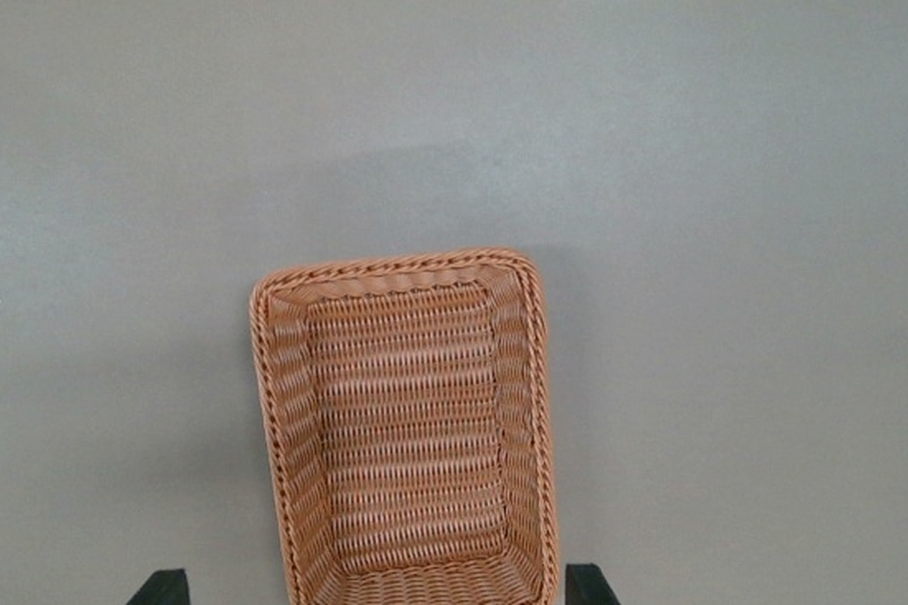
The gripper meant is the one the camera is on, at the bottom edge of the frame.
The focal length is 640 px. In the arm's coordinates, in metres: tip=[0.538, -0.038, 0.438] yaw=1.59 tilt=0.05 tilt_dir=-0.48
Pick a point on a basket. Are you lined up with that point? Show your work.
Basket: pixel (401, 366)
Where the gripper would land: (415, 335)
Gap right in the image ~ -0.015 m
Gap up in the image ~ -0.029 m
Image right, in the arm's axes = (cos(yaw), sin(yaw)) = (cos(1.59), sin(1.59)) = (-0.019, 1.000)
Image up, in the arm's axes = (-sin(yaw), cos(yaw)) = (-1.000, -0.019)
Move = gap right * image right + gap up * image up = -0.015 * (-0.019, 1.000) + (-0.029) * (-1.000, -0.019) = (0.029, -0.014) m
Goal = tip + move = (0.538, -0.038) + (0.029, -0.014) = (0.567, -0.052) m
Length of the move = sqrt(0.029**2 + (-0.014)**2) = 0.032 m
Lined up (within 0.02 m)? 0.032 >= 0.02, so no
